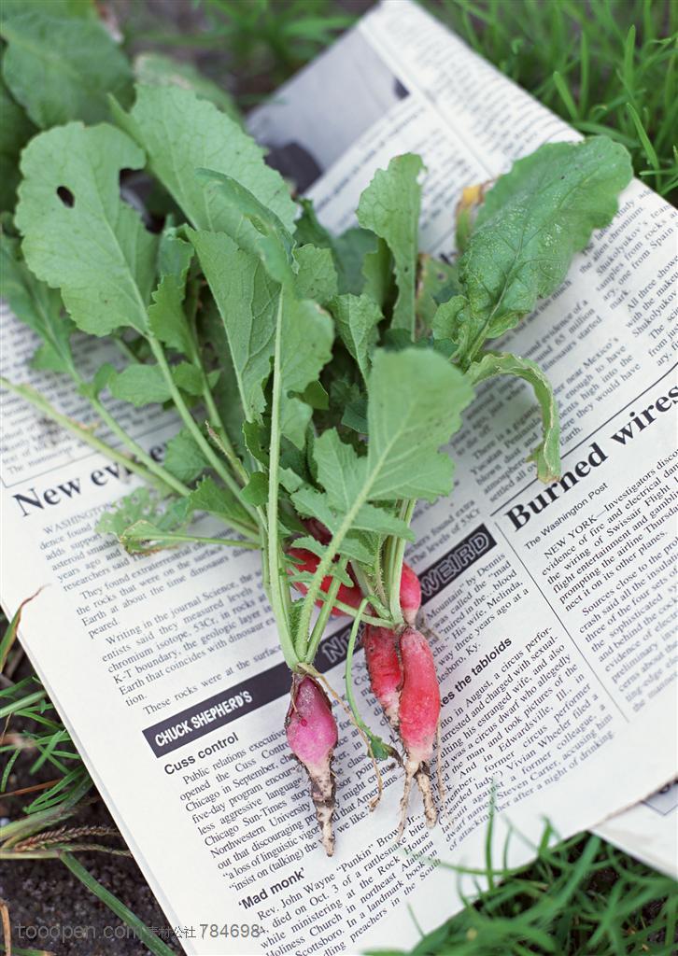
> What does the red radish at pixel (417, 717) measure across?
Approx. 1.0 cm
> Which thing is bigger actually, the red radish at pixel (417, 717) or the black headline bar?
The black headline bar
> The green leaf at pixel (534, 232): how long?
Approx. 6.7 cm
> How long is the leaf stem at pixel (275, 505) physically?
Approx. 9.4 cm
